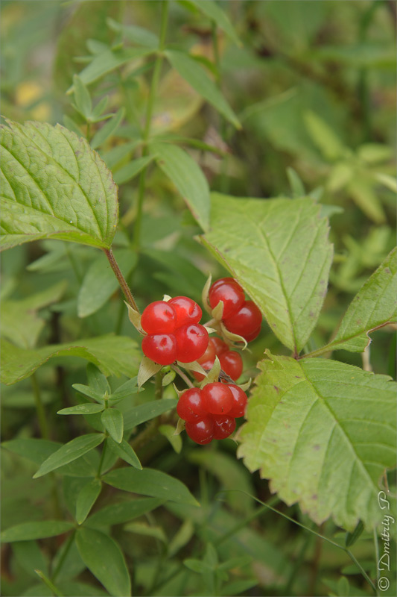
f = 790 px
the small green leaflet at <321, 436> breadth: 2.5cm
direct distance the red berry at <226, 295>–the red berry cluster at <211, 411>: 2.3cm
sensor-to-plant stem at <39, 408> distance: 17.5cm
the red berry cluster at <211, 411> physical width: 1.1cm
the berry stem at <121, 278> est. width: 0.1cm
